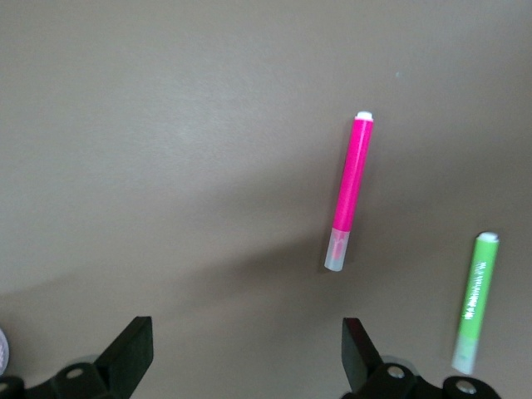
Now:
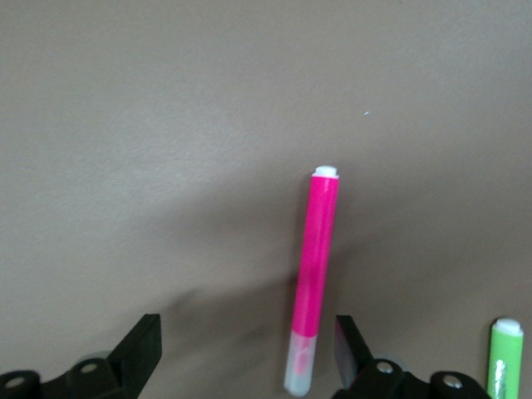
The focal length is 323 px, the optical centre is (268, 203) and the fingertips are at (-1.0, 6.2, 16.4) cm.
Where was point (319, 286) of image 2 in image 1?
[353, 201]
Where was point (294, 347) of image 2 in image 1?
[334, 239]
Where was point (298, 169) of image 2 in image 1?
[343, 114]
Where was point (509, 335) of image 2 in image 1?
[488, 242]
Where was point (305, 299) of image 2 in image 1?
[344, 205]
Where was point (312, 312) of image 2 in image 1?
[348, 214]
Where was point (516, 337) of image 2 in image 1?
[493, 243]
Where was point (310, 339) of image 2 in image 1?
[345, 233]
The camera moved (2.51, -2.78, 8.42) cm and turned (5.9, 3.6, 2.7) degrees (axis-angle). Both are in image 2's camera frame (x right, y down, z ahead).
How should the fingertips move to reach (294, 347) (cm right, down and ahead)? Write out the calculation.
Match in image 1: (334, 239)
Lens distortion: small
Corrected for the turn = (334, 239) rotated by (-5.9, -3.6, -2.7) degrees = (316, 270)
Disparity in y = 270 - 347 = -77 px
Pixels from centre = 270 - 203 = 67 px
Depth = (focal length × move down - pixels from centre × move ahead) / disparity = (323 × (-2.78) - 67 × 8.42) / (-77) = (-897.94 - 564.14) / (-77) = -1462.08 / (-77) = 19.0 cm
Right of the camera = (x - centre x) × depth / focal length = (294 - 268) × 19.0 / 323 = 1.5 cm
Down from the camera = (y - centre y) × depth / focal length = (347 - 203) × 19.0 / 323 = 8.5 cm
From the fingertips = (right, down, depth) - fingertips = (1.5, 8.5, 19.0) - (-1.0, 6.2, 16.4) = (2.5, 2.3, 2.6) cm
Between the fingers? no
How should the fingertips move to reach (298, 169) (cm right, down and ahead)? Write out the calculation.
Match in image 1: (343, 114)
Lens distortion: small
Corrected for the turn = (343, 114) rotated by (-5.9, -3.6, -2.7) degrees = (317, 147)
Disparity in y = 147 - 169 = -22 px
Pixels from centre = 147 - 203 = -56 px
Depth = (focal length × move down - pixels from centre × move ahead) / disparity = (323 × (-2.78) - (-56) × 8.42) / (-22) = (-897.94 - (-471.52)) / (-22) = -426.42 / (-22) = 19.4 cm
Right of the camera = (x - centre x) × depth / focal length = (298 - 268) × 19.4 / 323 = 1.8 cm
Down from the camera = (y - centre y) × depth / focal length = (169 - 203) × 19.4 / 323 = -2.0 cm
From the fingertips = (right, down, depth) - fingertips = (1.8, -2.0, 19.4) - (-1.0, 6.2, 16.4) = (2.8, -8.2, 3.0) cm
Between the fingers? no
